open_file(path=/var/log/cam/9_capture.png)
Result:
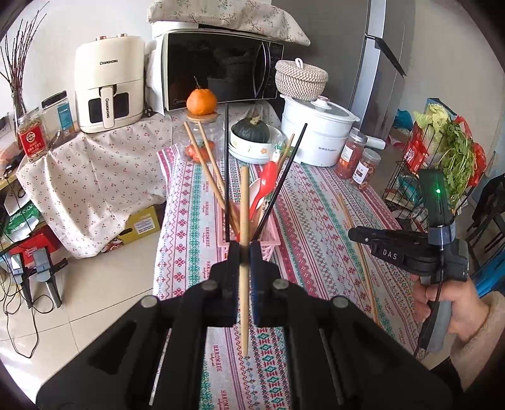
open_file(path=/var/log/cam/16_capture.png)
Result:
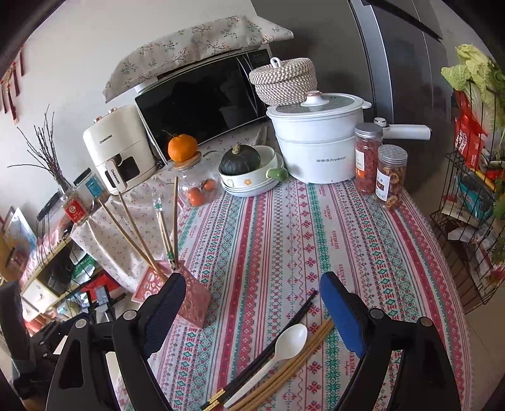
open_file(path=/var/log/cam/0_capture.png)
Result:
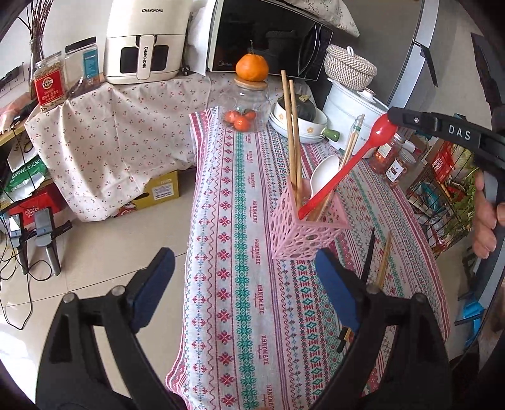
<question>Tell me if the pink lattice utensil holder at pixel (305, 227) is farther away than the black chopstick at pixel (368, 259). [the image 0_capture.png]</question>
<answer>no</answer>
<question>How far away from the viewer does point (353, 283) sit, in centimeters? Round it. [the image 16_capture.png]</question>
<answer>26 cm</answer>
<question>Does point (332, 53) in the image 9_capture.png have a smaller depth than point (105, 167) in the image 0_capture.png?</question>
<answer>no</answer>
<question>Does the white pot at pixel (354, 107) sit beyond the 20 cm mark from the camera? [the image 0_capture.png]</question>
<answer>yes</answer>
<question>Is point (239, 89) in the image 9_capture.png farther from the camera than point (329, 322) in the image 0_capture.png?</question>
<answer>yes</answer>
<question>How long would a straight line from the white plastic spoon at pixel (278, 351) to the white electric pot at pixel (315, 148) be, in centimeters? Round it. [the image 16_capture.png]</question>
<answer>36 cm</answer>
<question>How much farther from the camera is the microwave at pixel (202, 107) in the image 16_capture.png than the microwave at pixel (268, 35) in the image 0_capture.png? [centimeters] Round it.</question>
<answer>10 cm</answer>
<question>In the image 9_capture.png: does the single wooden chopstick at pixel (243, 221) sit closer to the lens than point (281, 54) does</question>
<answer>yes</answer>
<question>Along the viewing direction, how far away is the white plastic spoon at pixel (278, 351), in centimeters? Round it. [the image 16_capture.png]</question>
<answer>21 cm</answer>
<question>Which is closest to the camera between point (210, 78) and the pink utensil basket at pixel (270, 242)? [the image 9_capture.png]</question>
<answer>the pink utensil basket at pixel (270, 242)</answer>
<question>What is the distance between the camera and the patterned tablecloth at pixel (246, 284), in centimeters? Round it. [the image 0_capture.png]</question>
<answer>24 cm</answer>
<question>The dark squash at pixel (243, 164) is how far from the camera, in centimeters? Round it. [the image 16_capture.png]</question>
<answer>44 cm</answer>
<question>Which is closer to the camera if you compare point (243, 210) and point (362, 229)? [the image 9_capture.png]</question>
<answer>point (243, 210)</answer>
